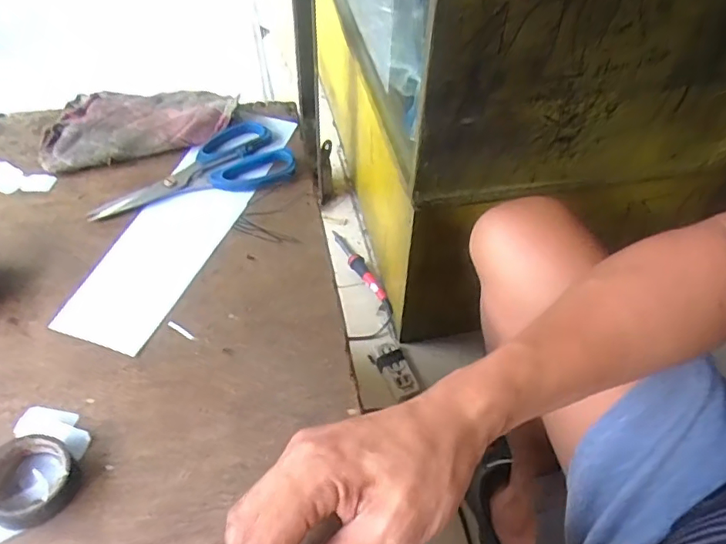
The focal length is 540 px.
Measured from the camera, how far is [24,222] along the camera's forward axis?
0.45 metres

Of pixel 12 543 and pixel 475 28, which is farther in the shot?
pixel 475 28

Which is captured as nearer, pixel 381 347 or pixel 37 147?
pixel 37 147

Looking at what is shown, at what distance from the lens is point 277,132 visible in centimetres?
53.8

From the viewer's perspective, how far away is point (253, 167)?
1.615ft

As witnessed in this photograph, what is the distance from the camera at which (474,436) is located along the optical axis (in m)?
0.27

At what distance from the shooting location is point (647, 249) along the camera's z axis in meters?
0.35

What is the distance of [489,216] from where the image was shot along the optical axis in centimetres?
49.1

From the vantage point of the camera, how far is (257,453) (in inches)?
12.93

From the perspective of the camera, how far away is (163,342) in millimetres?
378

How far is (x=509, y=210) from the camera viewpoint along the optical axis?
19.12 inches

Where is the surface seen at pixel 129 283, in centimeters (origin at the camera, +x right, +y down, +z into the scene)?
(-17.6, 0.9, 40.9)

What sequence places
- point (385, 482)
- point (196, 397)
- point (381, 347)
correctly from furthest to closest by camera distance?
1. point (381, 347)
2. point (196, 397)
3. point (385, 482)

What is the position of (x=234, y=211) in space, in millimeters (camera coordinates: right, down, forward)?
(-109, -52, 463)

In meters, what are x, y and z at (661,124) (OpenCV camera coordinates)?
(0.374, -0.185, 0.679)

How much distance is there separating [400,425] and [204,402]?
0.15 meters

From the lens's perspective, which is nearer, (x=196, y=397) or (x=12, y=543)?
(x=12, y=543)

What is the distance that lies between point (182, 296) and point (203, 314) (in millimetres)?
24

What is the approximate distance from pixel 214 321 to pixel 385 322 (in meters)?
0.62

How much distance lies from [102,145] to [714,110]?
713 mm

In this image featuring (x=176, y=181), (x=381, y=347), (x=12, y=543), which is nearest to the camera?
(x=12, y=543)

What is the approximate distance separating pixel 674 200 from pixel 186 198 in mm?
720

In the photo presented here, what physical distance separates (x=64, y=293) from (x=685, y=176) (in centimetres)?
78.9
